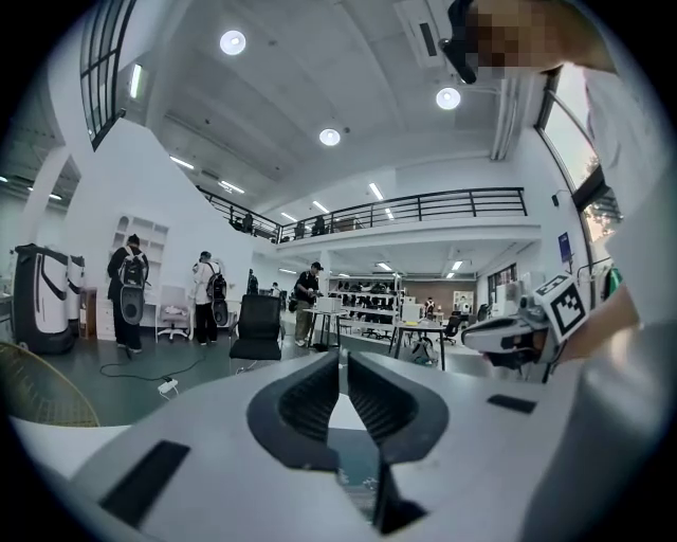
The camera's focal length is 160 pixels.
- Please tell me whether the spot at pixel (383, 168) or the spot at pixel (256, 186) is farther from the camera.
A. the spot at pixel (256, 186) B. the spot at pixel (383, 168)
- A
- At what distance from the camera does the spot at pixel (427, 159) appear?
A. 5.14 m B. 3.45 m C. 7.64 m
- B
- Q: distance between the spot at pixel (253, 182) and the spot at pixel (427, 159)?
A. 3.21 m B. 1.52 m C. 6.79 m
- C
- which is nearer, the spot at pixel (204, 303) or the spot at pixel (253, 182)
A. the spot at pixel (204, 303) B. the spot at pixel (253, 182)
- A
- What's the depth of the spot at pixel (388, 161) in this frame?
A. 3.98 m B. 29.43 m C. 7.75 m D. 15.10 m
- A
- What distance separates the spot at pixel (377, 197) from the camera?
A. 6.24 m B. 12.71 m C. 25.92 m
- A
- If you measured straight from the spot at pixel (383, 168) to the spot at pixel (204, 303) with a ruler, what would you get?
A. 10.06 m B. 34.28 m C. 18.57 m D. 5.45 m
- D
